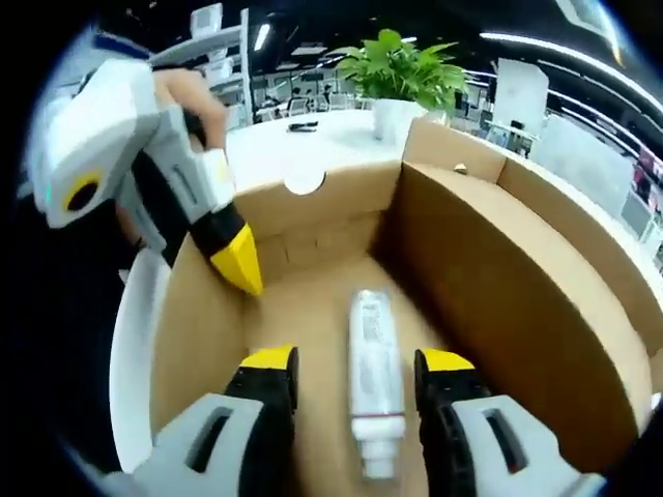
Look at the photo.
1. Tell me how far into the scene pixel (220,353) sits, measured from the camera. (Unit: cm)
About 10.3 cm
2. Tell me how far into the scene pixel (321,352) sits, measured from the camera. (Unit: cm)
About 14.2 cm
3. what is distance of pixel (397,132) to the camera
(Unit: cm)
About 51.8 cm
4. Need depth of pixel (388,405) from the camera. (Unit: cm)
About 8.9 cm
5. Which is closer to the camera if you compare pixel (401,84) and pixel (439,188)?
Pixel (439,188)
